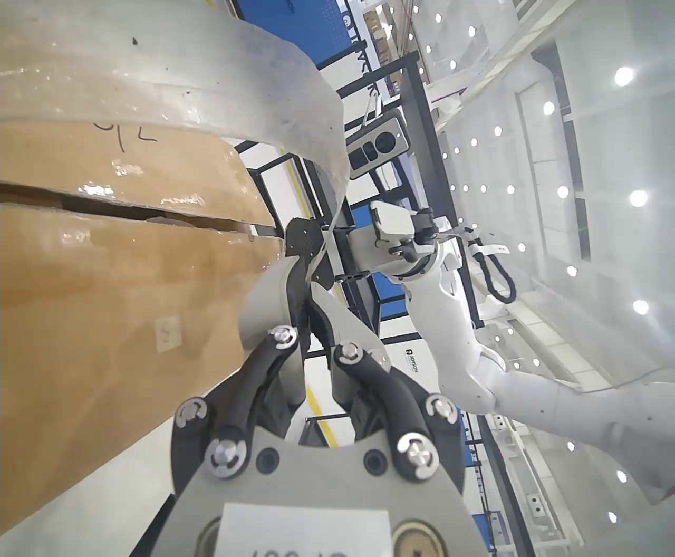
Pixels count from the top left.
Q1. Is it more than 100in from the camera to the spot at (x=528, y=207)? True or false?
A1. true

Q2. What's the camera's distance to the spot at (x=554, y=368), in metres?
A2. around 3.843m

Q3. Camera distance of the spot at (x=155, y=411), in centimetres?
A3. around 14.2cm

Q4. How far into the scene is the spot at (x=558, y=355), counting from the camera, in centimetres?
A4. around 384.7cm

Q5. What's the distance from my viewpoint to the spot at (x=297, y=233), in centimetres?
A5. around 19.0cm

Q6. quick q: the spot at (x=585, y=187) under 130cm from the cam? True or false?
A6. false

